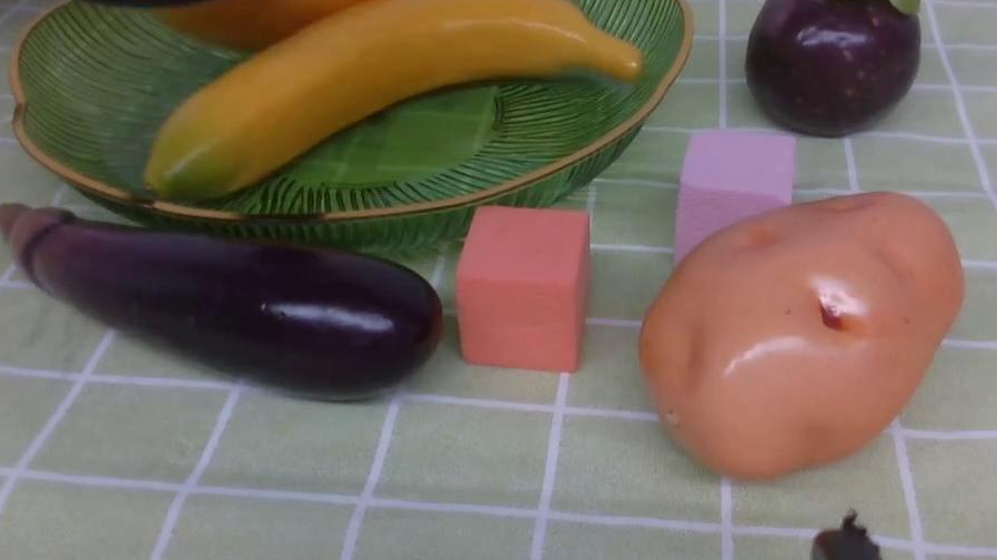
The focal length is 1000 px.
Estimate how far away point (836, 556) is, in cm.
10.1
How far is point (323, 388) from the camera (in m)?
0.280
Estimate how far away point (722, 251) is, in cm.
24.5
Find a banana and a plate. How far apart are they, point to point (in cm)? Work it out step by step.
Banana: at (422, 40), depth ≈ 36.0 cm
Plate: at (501, 143), depth ≈ 37.5 cm
Gap in the image plane ≈ 4.3 cm
Depth gap = 37.5 - 36.0 = 1.5 cm
Total distance = sqrt(gap in the image plane^2 + depth gap^2) = sqrt(4.3^2 + 1.5^2) = 4.6 cm
